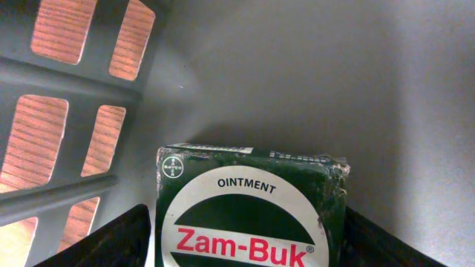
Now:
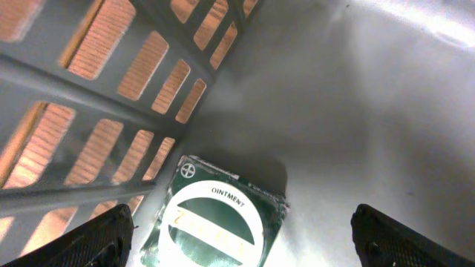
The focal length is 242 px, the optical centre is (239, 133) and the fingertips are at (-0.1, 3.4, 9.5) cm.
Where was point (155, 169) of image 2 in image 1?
[104, 157]
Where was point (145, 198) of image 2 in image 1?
[104, 200]
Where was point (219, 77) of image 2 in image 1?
[175, 3]
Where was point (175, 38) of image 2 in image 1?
out of view
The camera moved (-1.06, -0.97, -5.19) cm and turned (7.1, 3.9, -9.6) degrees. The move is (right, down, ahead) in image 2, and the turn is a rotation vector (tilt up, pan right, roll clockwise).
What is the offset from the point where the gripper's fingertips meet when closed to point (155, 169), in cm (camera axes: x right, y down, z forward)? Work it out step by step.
Match in image 1: (104, 157)
Lens distortion: small
Without the rotation = (104, 157) rotated by (-7.1, -3.9, 9.6) degrees = (74, 164)
Parallax in x = 74 - 155 = -81 px
Pixels from centre = 74 - 239 = -165 px
Depth = (focal length * move right - pixels from centre * move ahead) / parallax = (242 * (-1.06) - (-165) * (-5.19)) / (-81) = (-256.52 - 856.35) / (-81) = -1112.87 / (-81) = 13.7 cm
Right of the camera = (x - centre x) * depth / focal length = (155 - 239) * 13.7 / 242 = -4.8 cm
Down from the camera = (y - centre y) * depth / focal length = (169 - 133) * 13.7 / 242 = 2.0 cm
From the fingertips = (right, down, depth) - fingertips = (-4.8, 2.0, 13.7) - (-0.1, 3.4, 9.5) = (-4.7, -1.4, 4.2) cm
Between the fingers? no
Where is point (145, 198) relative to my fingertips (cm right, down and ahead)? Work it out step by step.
Match in image 1: (104, 200)
Lens distortion: small
Without the rotation = (104, 200) rotated by (-7.1, -3.9, 9.6) degrees = (63, 210)
Parallax in x = 63 - 145 = -82 px
Pixels from centre = 63 - 239 = -176 px
Depth = (focal length * move right - pixels from centre * move ahead) / parallax = (242 * (-1.06) - (-176) * (-5.19)) / (-82) = (-256.52 - 913.44) / (-82) = -1169.96 / (-82) = 14.3 cm
Right of the camera = (x - centre x) * depth / focal length = (145 - 239) * 14.3 / 242 = -5.6 cm
Down from the camera = (y - centre y) * depth / focal length = (198 - 133) * 14.3 / 242 = 3.8 cm
From the fingertips = (right, down, depth) - fingertips = (-5.6, 3.8, 14.3) - (-0.1, 3.4, 9.5) = (-5.5, 0.4, 4.8) cm
Between the fingers? no
